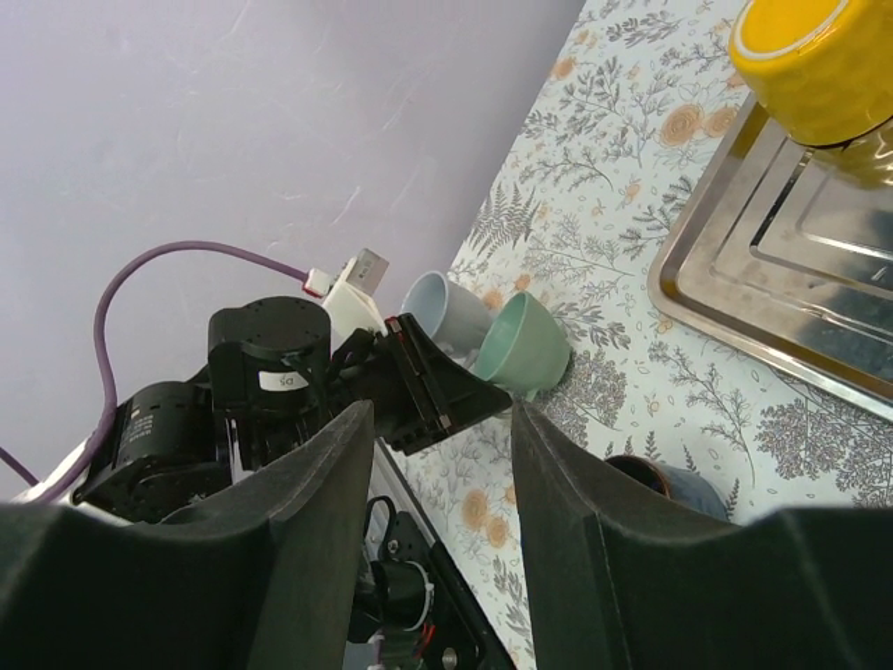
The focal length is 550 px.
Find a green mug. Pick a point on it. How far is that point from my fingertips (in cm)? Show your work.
Where the fingertips would meet: at (441, 411), depth: about 14.9 cm
Green mug: at (525, 349), depth: about 45.6 cm
Forward = object depth - fingertip depth = 45.6 - 14.9 = 30.7 cm
Right of the fingertips: about 6.6 cm
Down from the fingertips: about -1.2 cm
Total distance = sqrt(forward^2 + right^2 + down^2) = sqrt(30.7^2 + 6.6^2 + (-1.2)^2) = 31.4 cm
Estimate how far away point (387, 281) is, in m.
0.746
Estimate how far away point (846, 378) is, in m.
0.315
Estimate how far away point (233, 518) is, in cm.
7.1
